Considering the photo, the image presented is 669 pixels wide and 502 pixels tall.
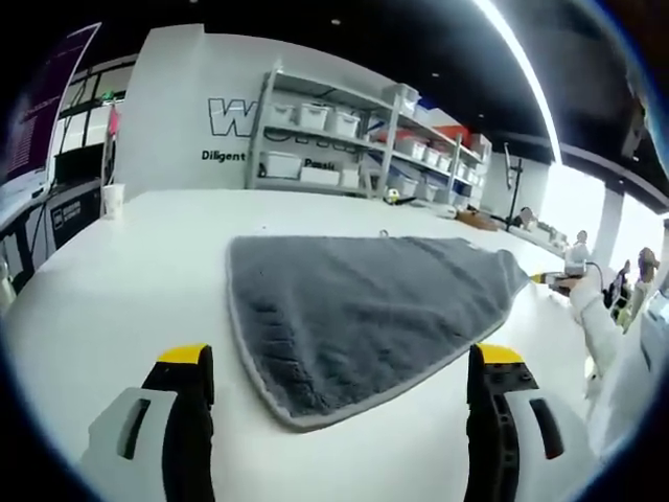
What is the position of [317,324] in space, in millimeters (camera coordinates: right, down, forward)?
(-19, 67, 194)

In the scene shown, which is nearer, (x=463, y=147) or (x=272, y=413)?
(x=272, y=413)

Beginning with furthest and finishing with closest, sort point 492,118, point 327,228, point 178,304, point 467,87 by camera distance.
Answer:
point 492,118, point 467,87, point 327,228, point 178,304

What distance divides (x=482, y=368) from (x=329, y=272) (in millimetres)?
238

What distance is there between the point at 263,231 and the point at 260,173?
2.05 meters

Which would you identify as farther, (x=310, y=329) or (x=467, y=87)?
(x=467, y=87)

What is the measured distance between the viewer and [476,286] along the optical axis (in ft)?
1.10

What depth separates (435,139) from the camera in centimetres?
321.7

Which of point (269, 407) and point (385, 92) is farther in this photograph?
point (385, 92)

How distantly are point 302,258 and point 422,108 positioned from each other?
3.28 metres

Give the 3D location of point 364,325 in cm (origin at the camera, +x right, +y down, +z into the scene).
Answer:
(2.5, 7.2, 20.6)

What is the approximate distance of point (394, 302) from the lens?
0.25m

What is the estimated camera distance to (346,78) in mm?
2368

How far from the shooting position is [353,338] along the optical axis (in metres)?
0.19

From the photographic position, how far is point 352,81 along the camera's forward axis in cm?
242.1

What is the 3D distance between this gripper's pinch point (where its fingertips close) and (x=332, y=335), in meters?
0.07

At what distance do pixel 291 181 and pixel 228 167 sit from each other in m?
0.82

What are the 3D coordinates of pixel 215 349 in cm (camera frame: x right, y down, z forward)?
(-9.7, 7.8, 14.4)

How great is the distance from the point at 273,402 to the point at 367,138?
2.87 m

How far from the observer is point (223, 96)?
5.879ft

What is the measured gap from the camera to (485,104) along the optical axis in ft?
8.43

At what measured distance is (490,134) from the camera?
12.387 ft

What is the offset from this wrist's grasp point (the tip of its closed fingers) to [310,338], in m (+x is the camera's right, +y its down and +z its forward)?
(-0.021, 0.023, 0.051)

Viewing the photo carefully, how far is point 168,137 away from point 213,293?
2586 mm

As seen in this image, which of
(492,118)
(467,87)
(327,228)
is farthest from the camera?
(492,118)

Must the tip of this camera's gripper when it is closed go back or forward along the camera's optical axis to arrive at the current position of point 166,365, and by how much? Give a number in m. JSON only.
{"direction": "back", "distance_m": 0.057}

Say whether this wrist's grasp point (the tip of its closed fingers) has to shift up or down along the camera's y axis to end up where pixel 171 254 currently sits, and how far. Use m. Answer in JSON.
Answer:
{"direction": "up", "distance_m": 0.045}
